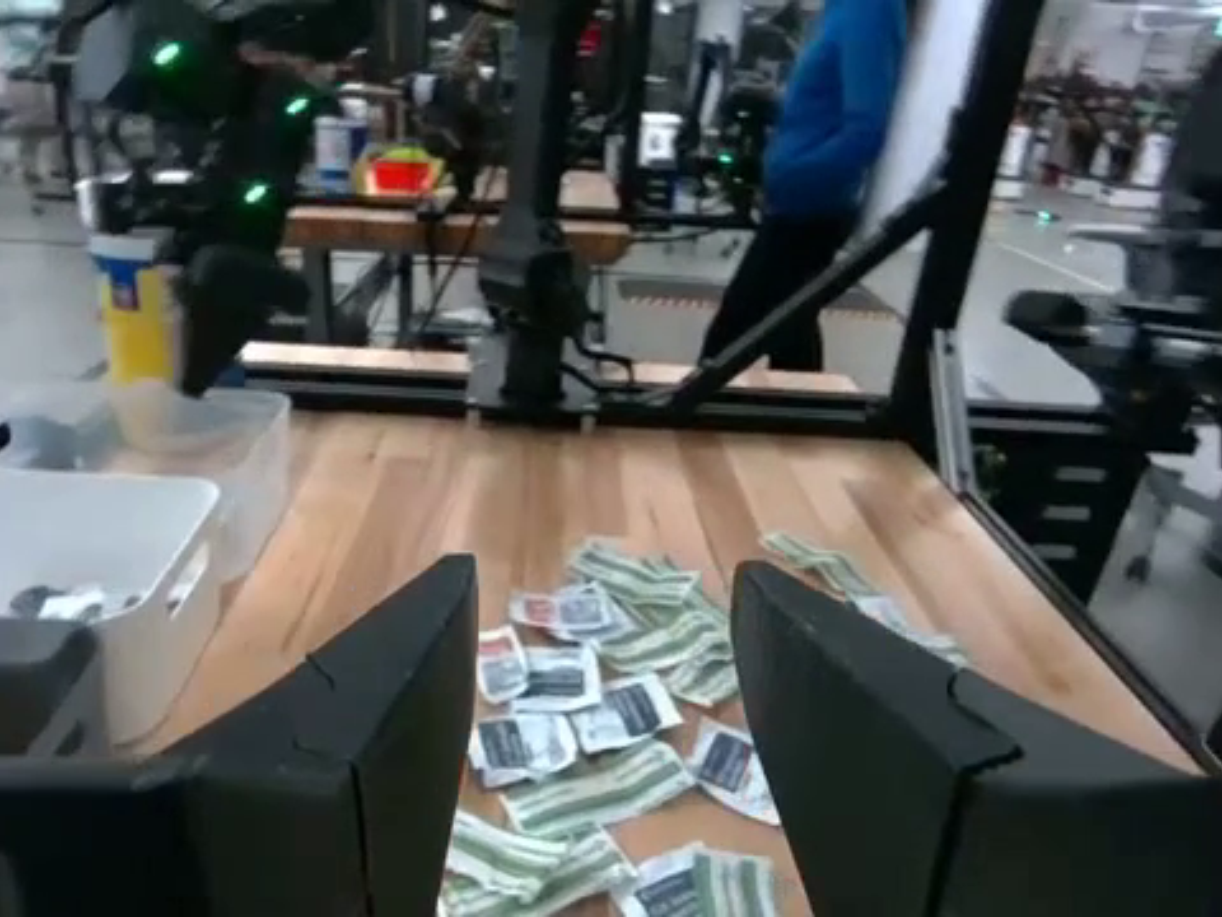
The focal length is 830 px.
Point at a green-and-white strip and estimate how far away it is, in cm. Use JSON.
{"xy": [637, 778], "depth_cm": 39.7}
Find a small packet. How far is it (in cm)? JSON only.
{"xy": [637, 711], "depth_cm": 43.5}
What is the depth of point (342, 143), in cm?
181.7
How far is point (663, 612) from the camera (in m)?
0.518
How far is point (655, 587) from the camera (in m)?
0.540
